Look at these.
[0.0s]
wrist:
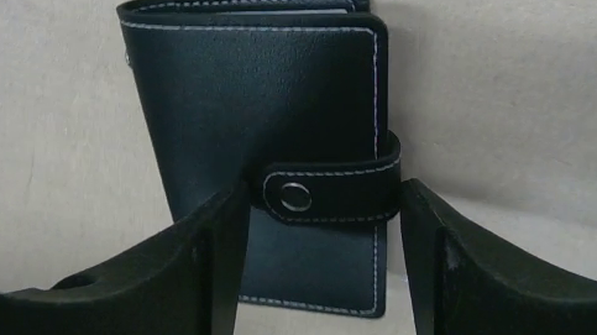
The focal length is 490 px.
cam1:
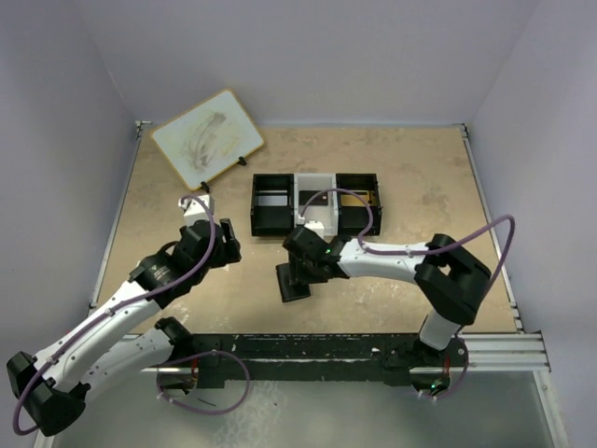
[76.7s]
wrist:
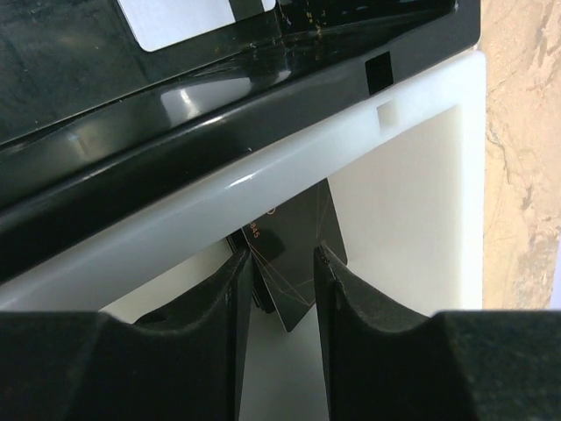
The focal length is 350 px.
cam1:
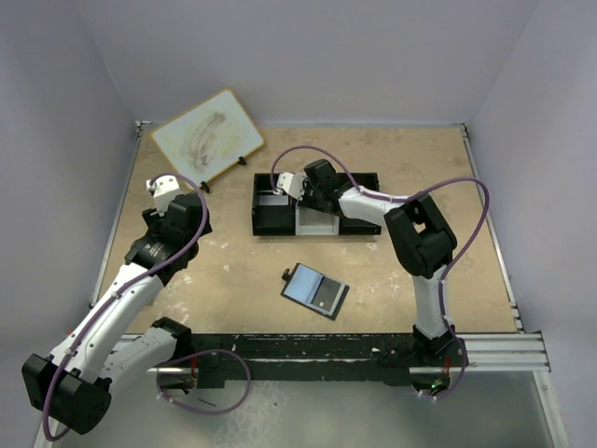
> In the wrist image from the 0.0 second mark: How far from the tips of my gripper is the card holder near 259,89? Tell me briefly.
Around 4 cm to the card holder near 259,89.
